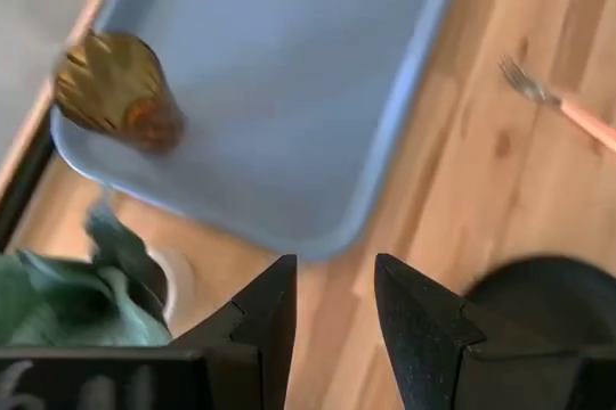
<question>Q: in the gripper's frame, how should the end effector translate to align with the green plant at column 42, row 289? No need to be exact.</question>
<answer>0.17 m to the left, then 0.07 m down</answer>
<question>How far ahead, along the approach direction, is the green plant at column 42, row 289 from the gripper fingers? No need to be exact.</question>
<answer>Approximately 0.10 m</answer>
